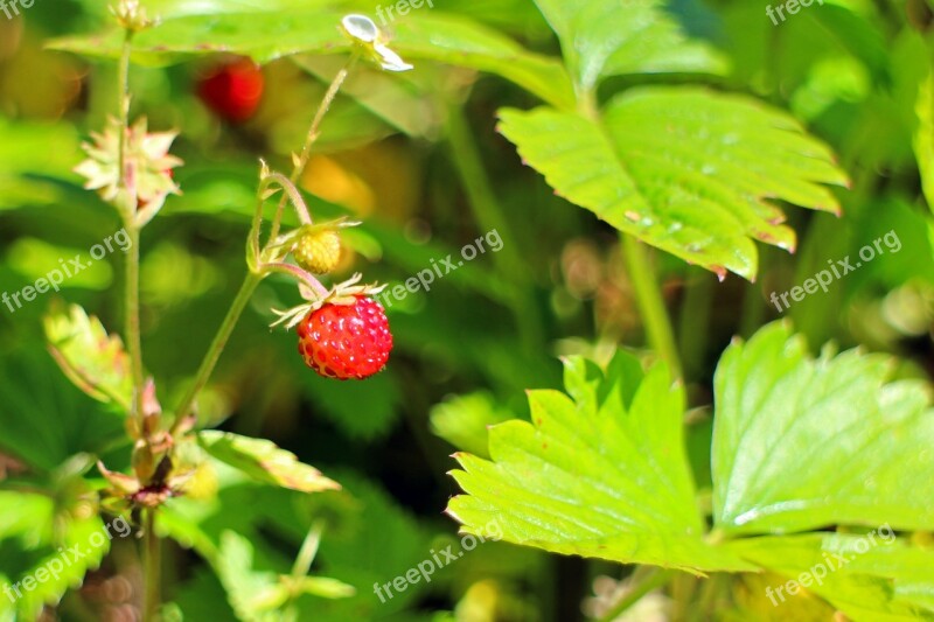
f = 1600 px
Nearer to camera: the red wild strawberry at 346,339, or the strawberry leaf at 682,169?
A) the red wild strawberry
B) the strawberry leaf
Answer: A
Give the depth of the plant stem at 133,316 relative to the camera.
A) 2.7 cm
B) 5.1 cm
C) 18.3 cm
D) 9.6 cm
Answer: C
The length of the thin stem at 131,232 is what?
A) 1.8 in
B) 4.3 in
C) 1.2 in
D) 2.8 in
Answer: A
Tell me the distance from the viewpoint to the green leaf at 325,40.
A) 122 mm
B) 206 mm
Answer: B
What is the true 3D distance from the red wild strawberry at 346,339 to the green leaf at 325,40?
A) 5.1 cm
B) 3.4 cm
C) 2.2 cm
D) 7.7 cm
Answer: A
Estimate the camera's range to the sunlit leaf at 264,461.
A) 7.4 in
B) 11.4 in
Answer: A
